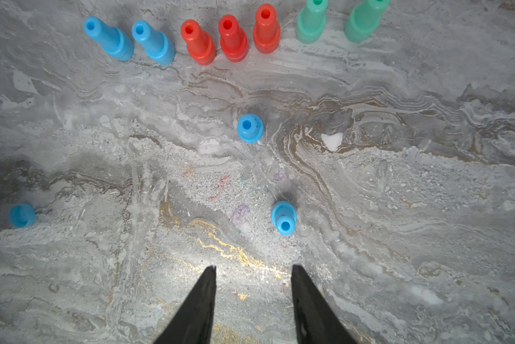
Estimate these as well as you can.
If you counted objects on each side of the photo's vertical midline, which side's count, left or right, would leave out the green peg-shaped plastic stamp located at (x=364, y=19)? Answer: Left.
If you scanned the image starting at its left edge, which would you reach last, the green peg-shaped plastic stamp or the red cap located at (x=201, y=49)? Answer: The green peg-shaped plastic stamp.
